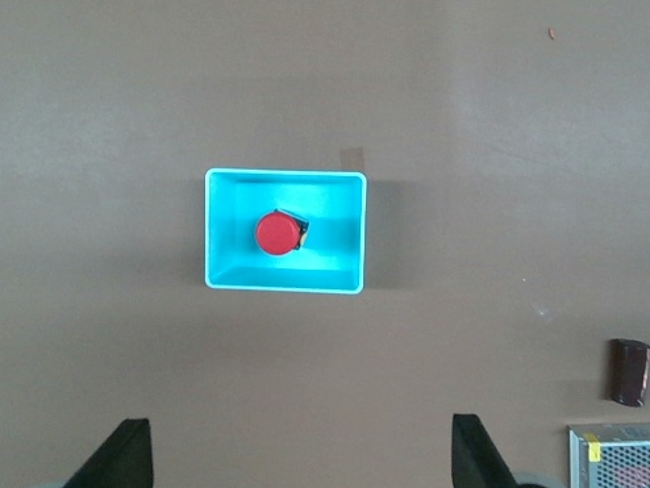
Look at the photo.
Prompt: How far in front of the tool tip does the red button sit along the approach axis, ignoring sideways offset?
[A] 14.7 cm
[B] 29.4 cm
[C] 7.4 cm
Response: B

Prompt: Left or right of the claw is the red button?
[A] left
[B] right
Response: A

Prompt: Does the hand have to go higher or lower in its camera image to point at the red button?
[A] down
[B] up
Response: B

